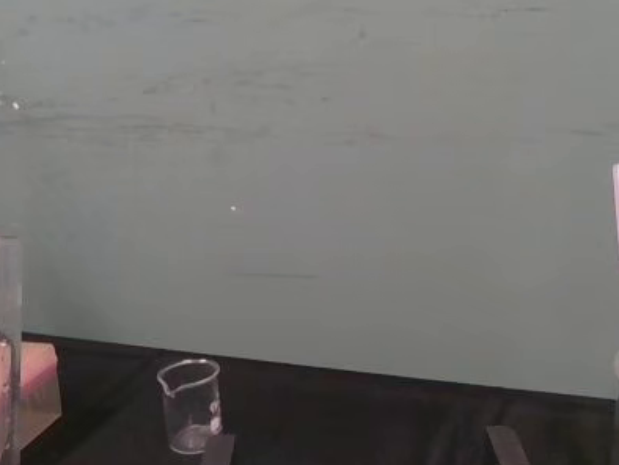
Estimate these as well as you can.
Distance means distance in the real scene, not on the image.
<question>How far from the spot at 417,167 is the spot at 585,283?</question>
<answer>23.0 cm.</answer>
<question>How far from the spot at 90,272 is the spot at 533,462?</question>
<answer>71.0 cm.</answer>
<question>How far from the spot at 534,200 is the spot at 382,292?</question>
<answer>21.3 cm.</answer>
